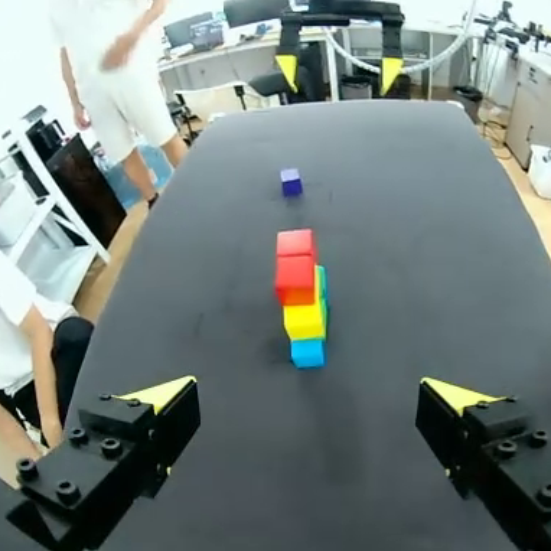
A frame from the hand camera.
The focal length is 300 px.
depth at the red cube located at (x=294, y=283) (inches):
10
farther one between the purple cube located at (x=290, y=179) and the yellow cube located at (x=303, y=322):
purple cube
